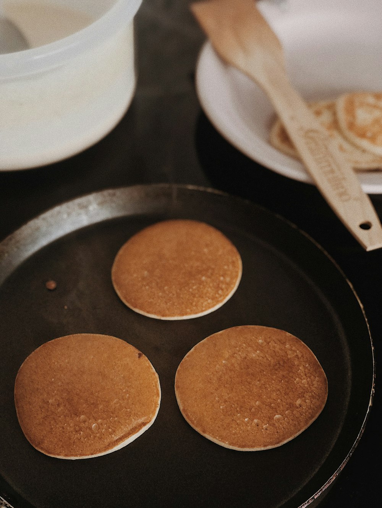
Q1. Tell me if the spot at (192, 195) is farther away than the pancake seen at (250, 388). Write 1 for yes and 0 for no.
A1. 1

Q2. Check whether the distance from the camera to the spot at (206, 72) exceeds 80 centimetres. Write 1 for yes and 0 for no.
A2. 0

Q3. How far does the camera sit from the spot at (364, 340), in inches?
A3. approx. 18.2 inches

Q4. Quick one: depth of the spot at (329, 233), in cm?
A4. approx. 53.5 centimetres

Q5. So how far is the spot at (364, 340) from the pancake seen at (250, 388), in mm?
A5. approx. 84 millimetres

